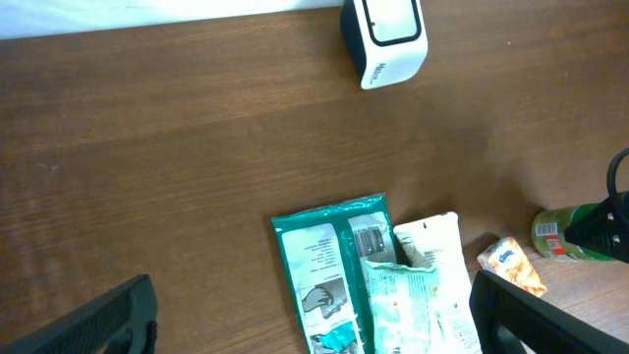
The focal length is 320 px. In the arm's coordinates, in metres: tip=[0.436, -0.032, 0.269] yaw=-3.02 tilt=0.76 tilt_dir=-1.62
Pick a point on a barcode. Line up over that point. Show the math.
Barcode: pixel (369, 239)
Going straight down, the gripper lands at: (274, 277)
Error right in the image ≈ 0.108 m
Error up in the image ≈ 0.043 m
Image right, in the arm's axes = (cos(yaw), sin(yaw)) = (cos(-3.02), sin(-3.02)) = (-0.993, -0.121)
Image up, in the arm's axes = (-sin(yaw), cos(yaw)) = (0.121, -0.993)
Move = error right * image right + error up * image up = 0.108 * (-0.993, -0.121) + 0.043 * (0.121, -0.993) = (-0.102, -0.056) m
Goal = tip + move = (0.436, -0.032) + (-0.102, -0.056) = (0.334, -0.088) m
Distance to move = sqrt((-0.102)^2 + (-0.056)^2) = 0.116 m
Lined up to begin with (within 0.02 m)? 0.116 >= 0.02, so no
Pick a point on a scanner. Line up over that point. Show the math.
Scanner: pixel (385, 39)
Going straight down, the gripper lands at: (274, 277)
Error right in the image ≈ 0.120 m
Error up in the image ≈ 0.279 m
Image right, in the arm's axes = (cos(yaw), sin(yaw)) = (cos(-3.02), sin(-3.02)) = (-0.993, -0.121)
Image up, in the arm's axes = (-sin(yaw), cos(yaw)) = (0.121, -0.993)
Move = error right * image right + error up * image up = 0.120 * (-0.993, -0.121) + 0.279 * (0.121, -0.993) = (-0.085, -0.292) m
Goal = tip + move = (0.436, -0.032) + (-0.085, -0.292) = (0.351, -0.324) m
Distance to move = sqrt((-0.085)^2 + (-0.292)^2) = 0.304 m
Lined up to begin with (within 0.02 m)? 0.304 >= 0.02, so no
